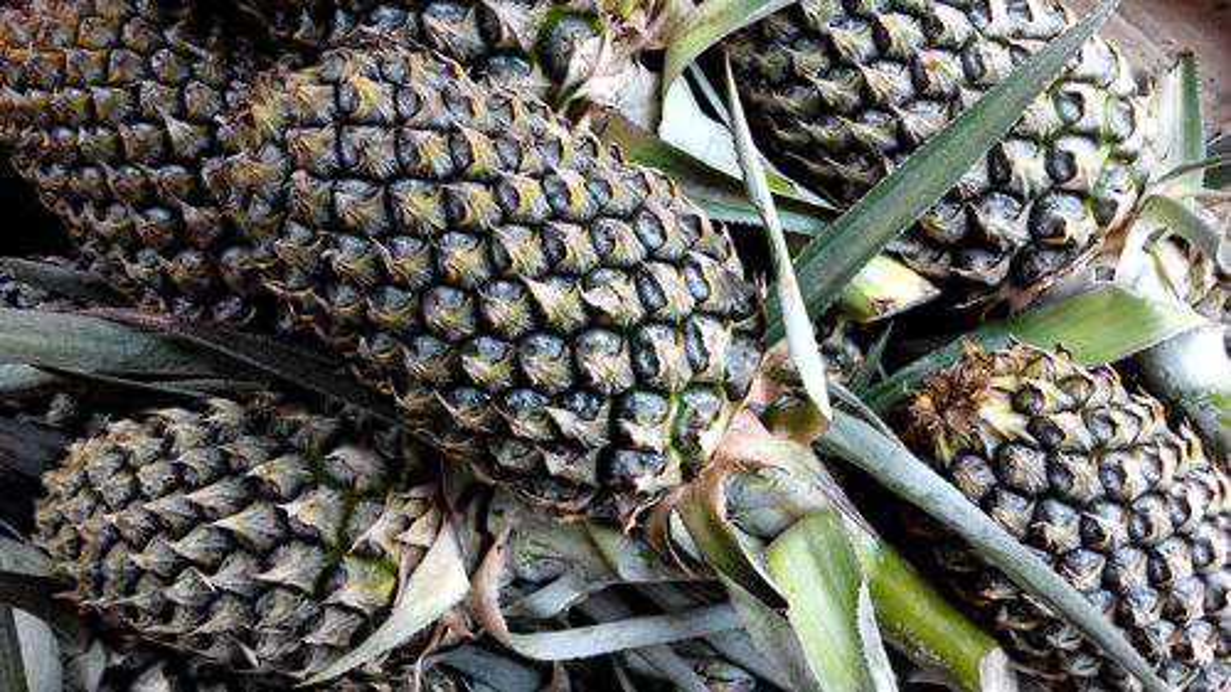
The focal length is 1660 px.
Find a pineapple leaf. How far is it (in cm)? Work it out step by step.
Location: (779, 257)
Edges: (725, 62), (826, 419)
Span in the image = √((826 - 725)² + (419 - 62)²) = 371 px
True span ≈ 11.9 cm
Distance = focal length · true span / span in the image = 1660 · 11.9 / 371 = 53.2 cm
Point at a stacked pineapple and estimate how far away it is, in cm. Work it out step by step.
Location: (498, 274)
Edges: (257, 102), (720, 437)
Span in the image = √((720 - 257)² + (437 - 102)²) = 571 px
True span ≈ 18.3 cm
Distance = focal length · true span / span in the image = 1660 · 18.3 / 571 = 53.2 cm
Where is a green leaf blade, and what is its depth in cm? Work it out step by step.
Location: (978, 535)
Edges: (835, 419), (1165, 685)
Span in the image = √((1165 - 835)² + (685 - 419)²) = 424 px
True span ≈ 14.4 cm
Distance = focal length · true span / span in the image = 1660 · 14.4 / 424 = 56.4 cm
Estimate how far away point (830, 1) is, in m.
0.630
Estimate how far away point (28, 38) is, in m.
0.609
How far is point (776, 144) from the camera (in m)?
0.660
